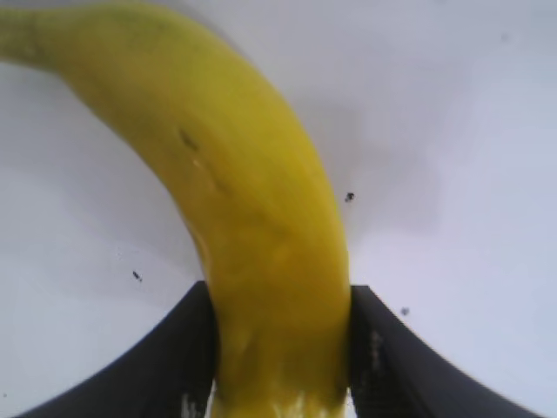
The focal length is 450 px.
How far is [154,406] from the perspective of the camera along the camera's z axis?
0.066 m

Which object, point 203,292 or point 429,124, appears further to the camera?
point 429,124

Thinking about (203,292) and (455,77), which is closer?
(203,292)

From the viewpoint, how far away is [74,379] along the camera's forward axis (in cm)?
14.7

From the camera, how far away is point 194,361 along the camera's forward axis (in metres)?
0.094

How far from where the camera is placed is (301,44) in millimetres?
136

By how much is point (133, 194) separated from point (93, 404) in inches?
3.20

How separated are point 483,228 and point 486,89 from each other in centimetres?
4.5

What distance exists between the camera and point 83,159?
5.36 inches

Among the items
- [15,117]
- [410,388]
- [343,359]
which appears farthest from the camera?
[15,117]

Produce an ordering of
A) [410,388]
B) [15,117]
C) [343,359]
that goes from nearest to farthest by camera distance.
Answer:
1. [410,388]
2. [343,359]
3. [15,117]

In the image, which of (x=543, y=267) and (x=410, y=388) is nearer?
(x=410, y=388)

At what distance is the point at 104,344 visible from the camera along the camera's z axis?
0.477 ft

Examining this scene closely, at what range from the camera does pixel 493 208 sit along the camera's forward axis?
14.8 cm

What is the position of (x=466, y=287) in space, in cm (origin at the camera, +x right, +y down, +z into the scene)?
(6.2, 3.0, 15.1)

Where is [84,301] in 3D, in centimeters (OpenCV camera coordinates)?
(-6.2, 3.3, 14.3)

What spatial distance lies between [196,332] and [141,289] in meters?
0.057

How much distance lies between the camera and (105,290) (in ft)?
0.469

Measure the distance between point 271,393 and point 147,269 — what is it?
63mm

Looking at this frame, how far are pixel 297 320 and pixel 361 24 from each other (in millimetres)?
90

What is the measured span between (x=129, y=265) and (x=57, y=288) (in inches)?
0.91

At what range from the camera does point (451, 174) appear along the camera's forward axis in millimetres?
145

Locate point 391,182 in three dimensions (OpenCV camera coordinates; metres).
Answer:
(0.035, -0.005, 0.144)
